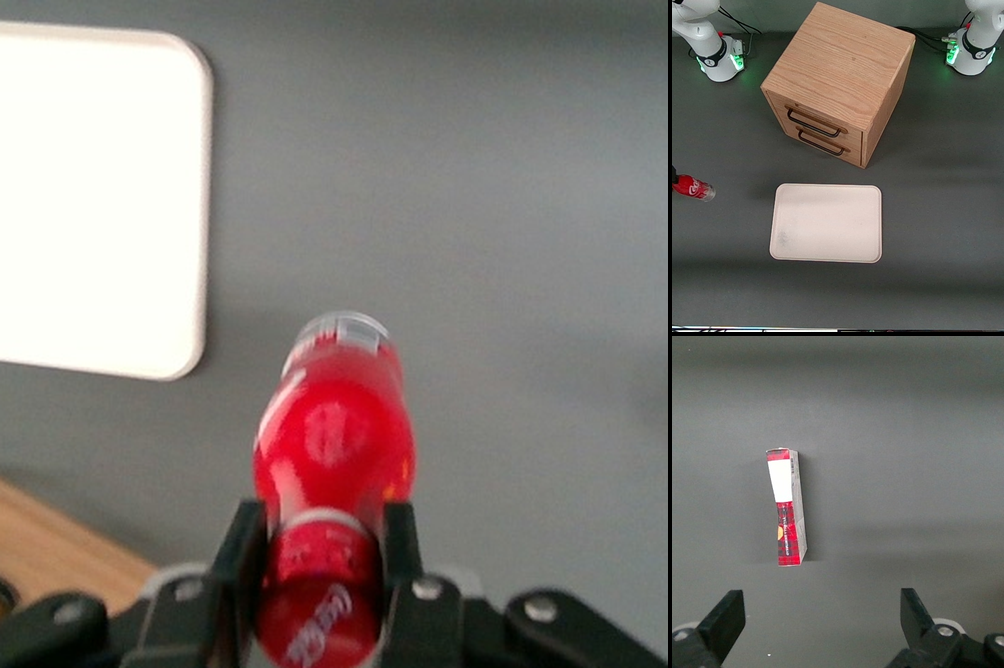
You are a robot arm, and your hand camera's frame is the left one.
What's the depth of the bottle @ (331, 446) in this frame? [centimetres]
17.1 centimetres.
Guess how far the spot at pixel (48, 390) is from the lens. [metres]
0.565 metres.
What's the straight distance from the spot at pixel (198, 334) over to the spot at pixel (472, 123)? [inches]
10.5 inches.
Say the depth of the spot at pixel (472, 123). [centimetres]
46.9 centimetres.
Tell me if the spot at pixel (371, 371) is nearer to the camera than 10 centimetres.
No.
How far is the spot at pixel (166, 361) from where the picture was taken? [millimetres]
543 millimetres.
